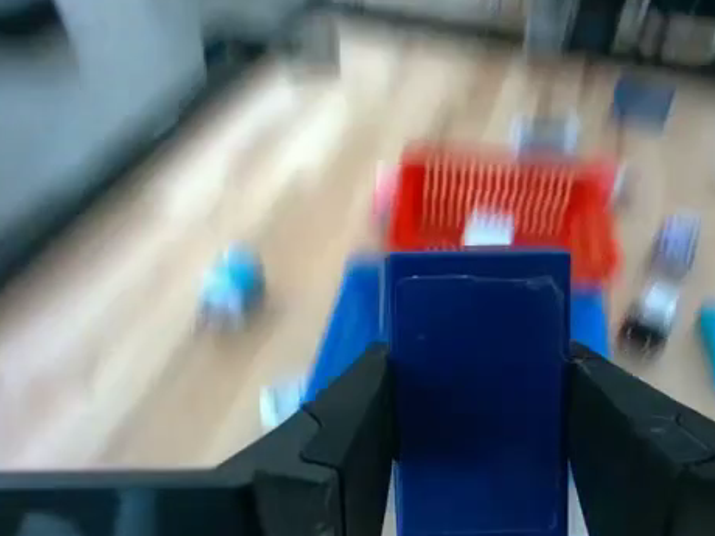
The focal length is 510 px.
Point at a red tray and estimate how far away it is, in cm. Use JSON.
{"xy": [544, 226], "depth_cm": 41.0}
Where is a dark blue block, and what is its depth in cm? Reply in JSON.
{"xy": [477, 378], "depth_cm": 9.4}
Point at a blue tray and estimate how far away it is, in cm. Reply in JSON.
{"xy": [338, 327], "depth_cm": 27.9}
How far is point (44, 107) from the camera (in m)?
1.926
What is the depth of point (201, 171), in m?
0.446
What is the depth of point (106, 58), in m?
2.197
